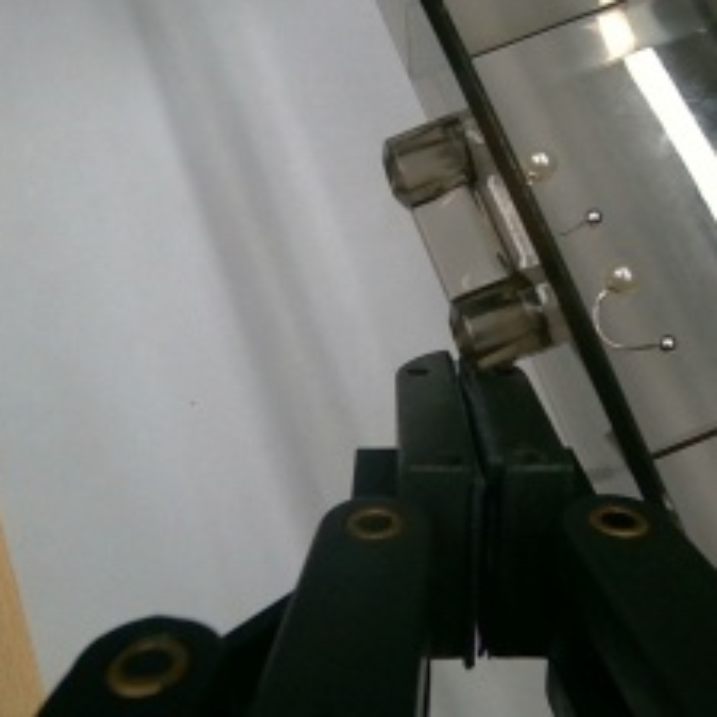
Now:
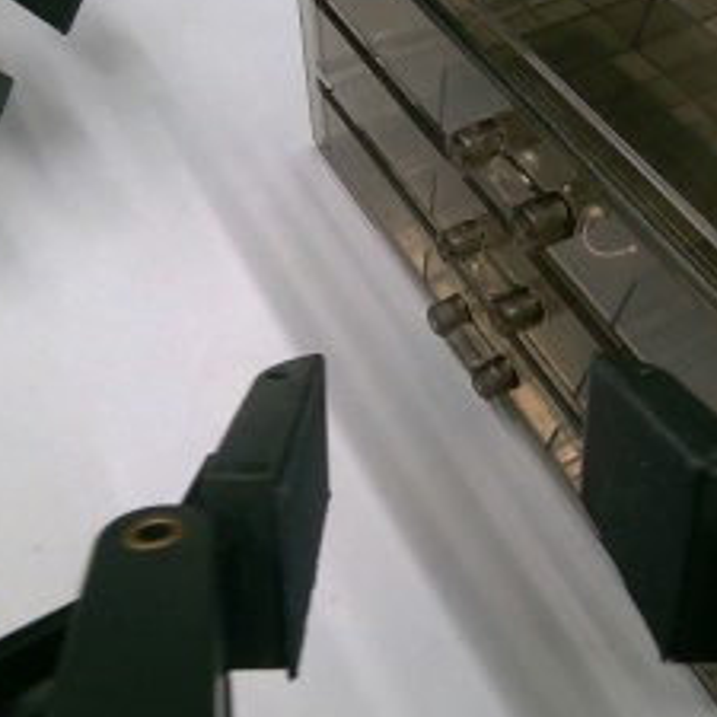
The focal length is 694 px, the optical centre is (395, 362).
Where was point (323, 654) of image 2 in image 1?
hidden
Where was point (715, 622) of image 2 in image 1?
on the gripper
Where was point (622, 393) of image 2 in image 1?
on the gripper
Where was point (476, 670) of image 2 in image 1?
hidden
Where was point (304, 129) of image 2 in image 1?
out of view
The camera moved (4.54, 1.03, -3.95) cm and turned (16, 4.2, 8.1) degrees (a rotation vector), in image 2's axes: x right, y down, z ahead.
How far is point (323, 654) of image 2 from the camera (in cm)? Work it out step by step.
Same point in image 1: hidden, so can't triangulate
Depth by eye: about 18.6 cm
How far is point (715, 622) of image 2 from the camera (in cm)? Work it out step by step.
Same point in image 1: it moves with the camera, so can't triangulate
Depth by eye: about 7.7 cm
